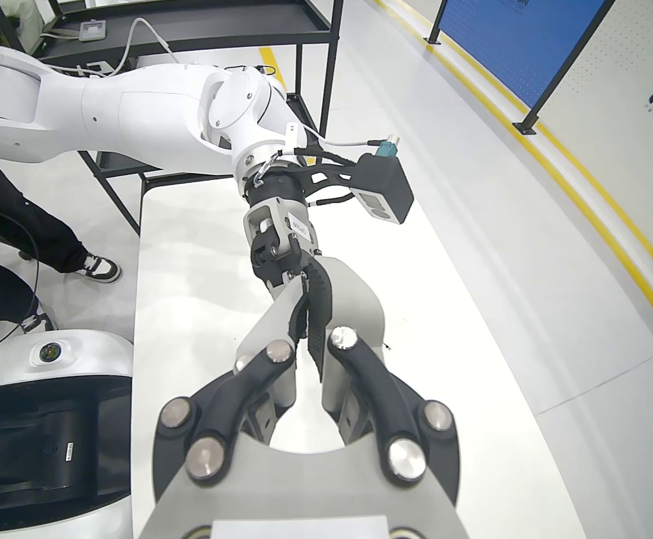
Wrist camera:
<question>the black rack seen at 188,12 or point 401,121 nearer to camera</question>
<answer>The black rack seen at 188,12</answer>
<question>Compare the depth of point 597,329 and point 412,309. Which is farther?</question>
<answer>Point 597,329</answer>
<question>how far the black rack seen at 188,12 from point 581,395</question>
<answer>Around 1932 millimeters</answer>
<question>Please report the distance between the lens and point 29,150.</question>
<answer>Around 274 millimeters</answer>
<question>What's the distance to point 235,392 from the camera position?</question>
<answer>Around 71 millimeters</answer>
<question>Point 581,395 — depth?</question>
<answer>Around 1066 millimeters</answer>
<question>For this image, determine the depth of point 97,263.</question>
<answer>Around 1007 millimeters</answer>
